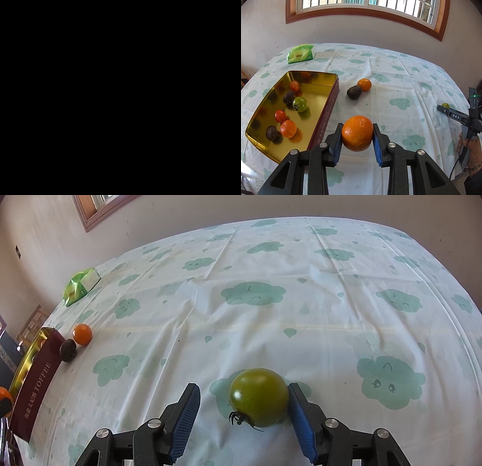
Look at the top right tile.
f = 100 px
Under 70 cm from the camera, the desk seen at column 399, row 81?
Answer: yep
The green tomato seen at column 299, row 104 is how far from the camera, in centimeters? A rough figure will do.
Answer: 19 cm
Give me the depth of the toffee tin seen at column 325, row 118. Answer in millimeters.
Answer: 185 mm
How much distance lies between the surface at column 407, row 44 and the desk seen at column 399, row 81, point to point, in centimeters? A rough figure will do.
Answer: 64 cm
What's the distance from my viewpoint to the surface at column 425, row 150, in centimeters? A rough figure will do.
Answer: 18 cm
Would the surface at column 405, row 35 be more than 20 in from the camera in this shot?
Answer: yep
